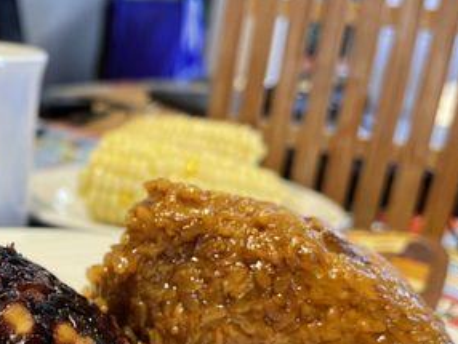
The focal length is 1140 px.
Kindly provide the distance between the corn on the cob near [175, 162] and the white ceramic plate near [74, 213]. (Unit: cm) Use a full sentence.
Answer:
A string stretched from the corn on the cob near [175, 162] to the white ceramic plate near [74, 213] would measure 7 cm.
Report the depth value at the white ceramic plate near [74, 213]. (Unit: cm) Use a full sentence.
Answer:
From where the picture was taken, the white ceramic plate near [74, 213] is about 67 cm away.
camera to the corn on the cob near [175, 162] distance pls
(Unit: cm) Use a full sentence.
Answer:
The image puts the corn on the cob near [175, 162] at a depth of 67 cm.
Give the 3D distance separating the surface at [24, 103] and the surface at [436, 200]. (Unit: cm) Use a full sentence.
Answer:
As the crow flies, the surface at [24, 103] to the surface at [436, 200] is 27 cm.
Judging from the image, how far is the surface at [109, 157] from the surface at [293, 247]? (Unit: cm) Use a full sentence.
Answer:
Measured in 3D, the distance from the surface at [109, 157] to the surface at [293, 247] is 23 cm.
